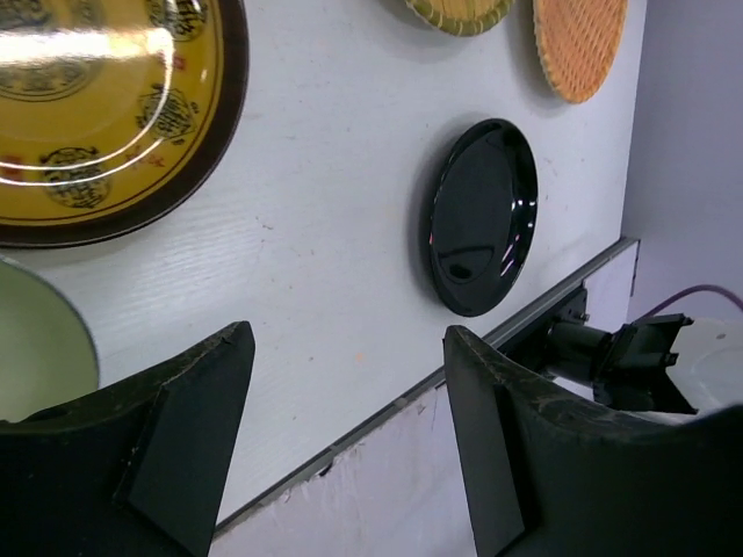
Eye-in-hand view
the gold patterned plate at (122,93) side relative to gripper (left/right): Left.
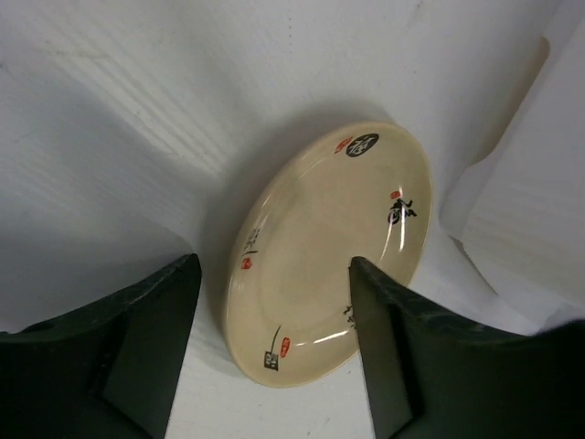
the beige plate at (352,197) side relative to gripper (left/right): Right.
